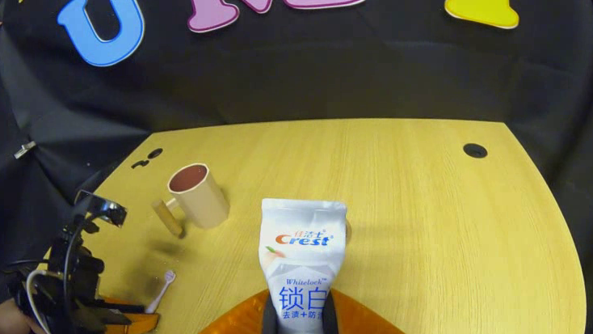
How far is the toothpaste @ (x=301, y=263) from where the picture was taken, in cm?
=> 11.6 cm
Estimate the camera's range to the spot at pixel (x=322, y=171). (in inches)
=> 20.3 in
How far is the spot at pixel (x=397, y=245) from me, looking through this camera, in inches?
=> 13.5 in
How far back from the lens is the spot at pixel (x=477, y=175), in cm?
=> 41.6 cm
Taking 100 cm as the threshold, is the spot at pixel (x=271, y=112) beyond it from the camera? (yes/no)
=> no
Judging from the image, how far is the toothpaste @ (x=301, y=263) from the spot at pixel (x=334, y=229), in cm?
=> 2.4 cm
